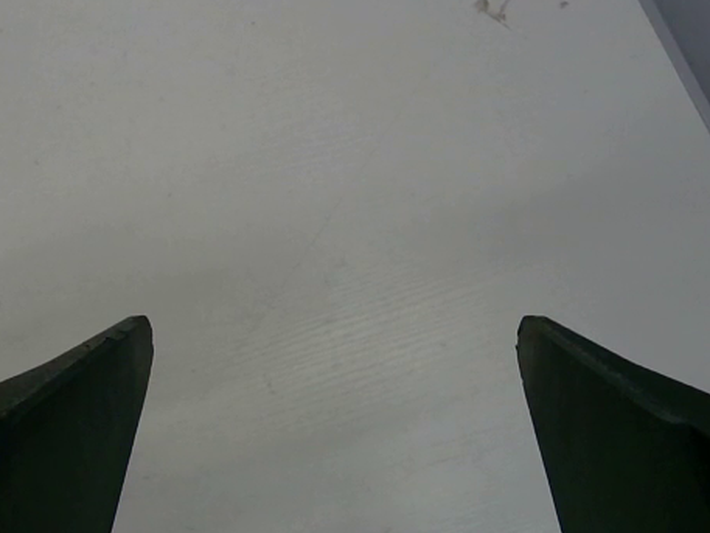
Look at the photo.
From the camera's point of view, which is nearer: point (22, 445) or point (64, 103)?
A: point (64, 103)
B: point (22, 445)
B

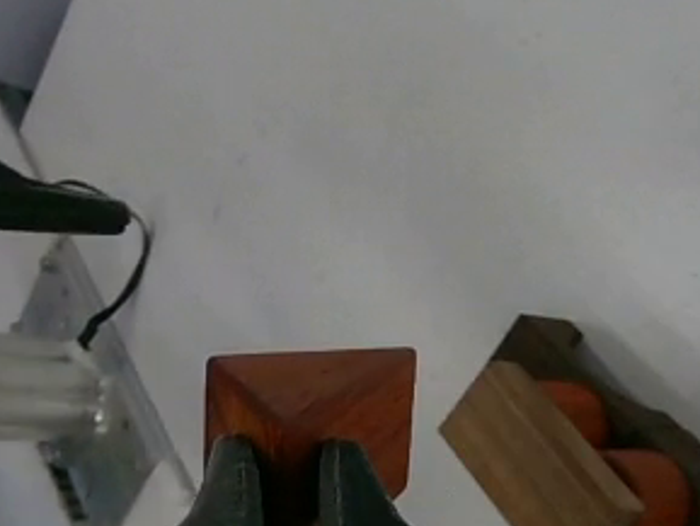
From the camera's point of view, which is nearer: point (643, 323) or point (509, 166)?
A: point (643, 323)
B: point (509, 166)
A

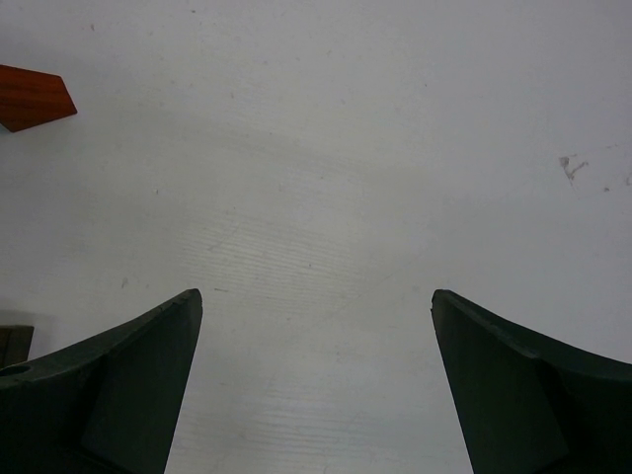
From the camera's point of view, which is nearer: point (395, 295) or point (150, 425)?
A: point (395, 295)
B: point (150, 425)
B

